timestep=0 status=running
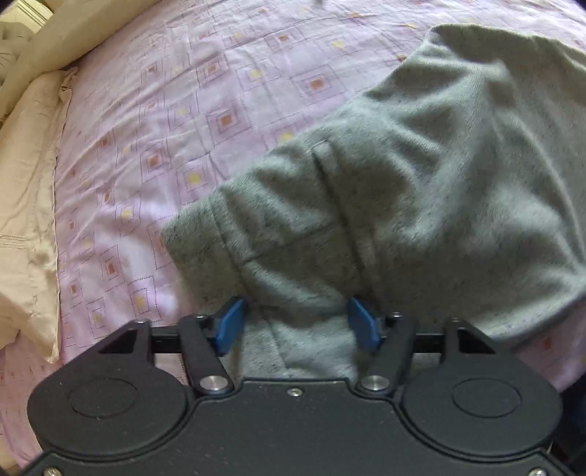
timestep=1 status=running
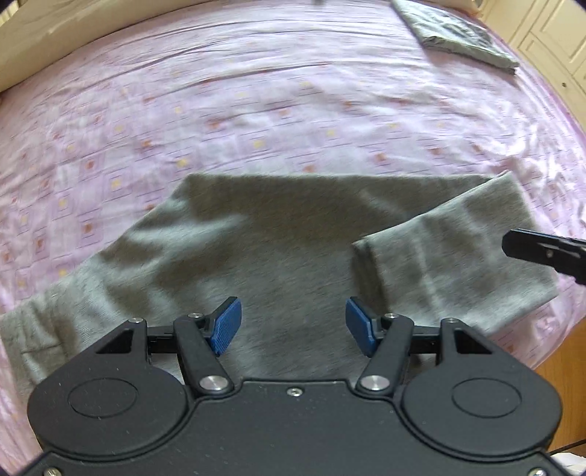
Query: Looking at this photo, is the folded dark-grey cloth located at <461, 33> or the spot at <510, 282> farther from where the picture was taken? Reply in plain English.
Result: Given the folded dark-grey cloth located at <461, 33> and the spot at <510, 282>, the farther one from the lens is the folded dark-grey cloth located at <461, 33>.
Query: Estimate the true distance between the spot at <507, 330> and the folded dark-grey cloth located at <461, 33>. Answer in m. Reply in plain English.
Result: The estimated distance from the folded dark-grey cloth located at <461, 33> to the spot at <507, 330> is 0.611 m.
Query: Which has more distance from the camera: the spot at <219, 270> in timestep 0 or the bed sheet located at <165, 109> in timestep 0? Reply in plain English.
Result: Of the bed sheet located at <165, 109> in timestep 0 and the spot at <219, 270> in timestep 0, the one farther from the camera is the bed sheet located at <165, 109> in timestep 0.
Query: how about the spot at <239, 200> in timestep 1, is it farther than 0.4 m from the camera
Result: no
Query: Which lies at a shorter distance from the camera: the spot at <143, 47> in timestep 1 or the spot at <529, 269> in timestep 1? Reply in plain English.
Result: Of the two, the spot at <143, 47> in timestep 1 and the spot at <529, 269> in timestep 1, the one nearest the camera is the spot at <529, 269> in timestep 1.
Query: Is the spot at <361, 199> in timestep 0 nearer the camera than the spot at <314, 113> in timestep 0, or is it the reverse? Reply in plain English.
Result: Between the spot at <361, 199> in timestep 0 and the spot at <314, 113> in timestep 0, the one more in the foreground is the spot at <361, 199> in timestep 0.
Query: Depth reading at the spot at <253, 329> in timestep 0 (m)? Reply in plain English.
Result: The depth at the spot at <253, 329> in timestep 0 is 0.145 m.
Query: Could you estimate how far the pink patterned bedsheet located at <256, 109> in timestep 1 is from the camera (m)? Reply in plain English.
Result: Seen from the camera, the pink patterned bedsheet located at <256, 109> in timestep 1 lies at a depth of 0.288 m.
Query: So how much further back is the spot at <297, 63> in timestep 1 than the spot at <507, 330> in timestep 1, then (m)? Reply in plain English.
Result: Along the optical axis, the spot at <297, 63> in timestep 1 is offset behind the spot at <507, 330> in timestep 1 by 0.098 m.
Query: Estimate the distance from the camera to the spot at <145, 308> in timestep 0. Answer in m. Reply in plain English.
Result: The spot at <145, 308> in timestep 0 lies at roughly 0.196 m from the camera.
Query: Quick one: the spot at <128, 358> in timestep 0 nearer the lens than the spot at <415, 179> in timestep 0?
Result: yes
